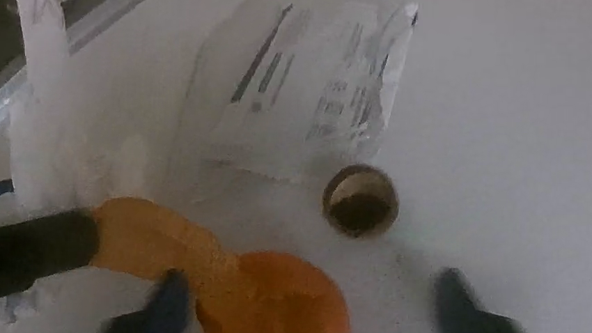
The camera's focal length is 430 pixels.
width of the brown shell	0.9 inches
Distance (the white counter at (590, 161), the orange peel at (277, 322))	5.0 inches
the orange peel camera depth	3.8 inches
